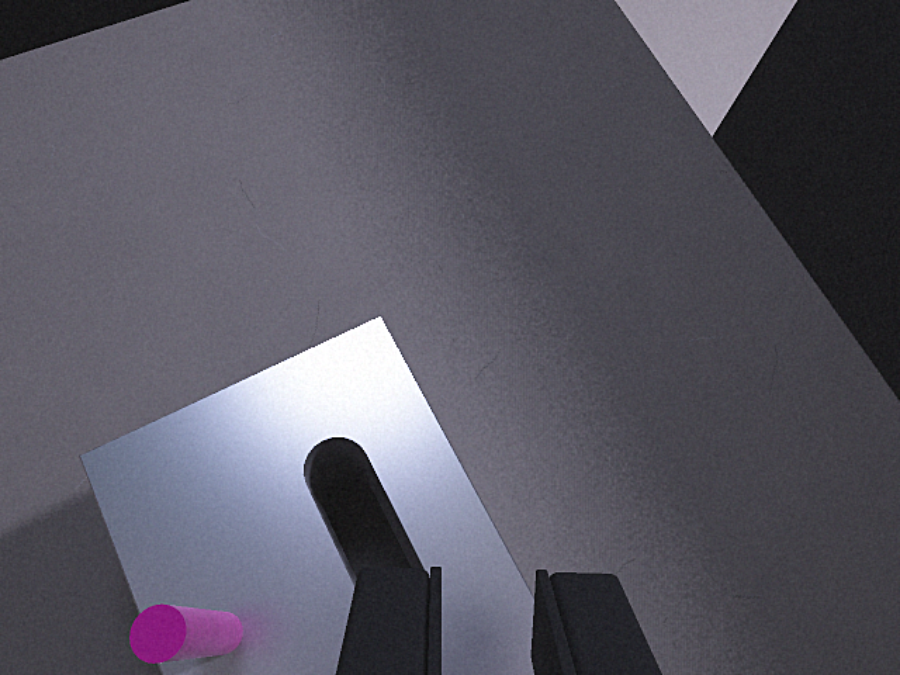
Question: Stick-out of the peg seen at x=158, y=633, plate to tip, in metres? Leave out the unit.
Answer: 0.055

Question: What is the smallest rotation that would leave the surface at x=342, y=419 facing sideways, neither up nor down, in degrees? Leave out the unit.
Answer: 90

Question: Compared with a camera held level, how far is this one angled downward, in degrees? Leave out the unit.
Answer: 69

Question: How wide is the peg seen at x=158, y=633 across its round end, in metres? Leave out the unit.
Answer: 0.010

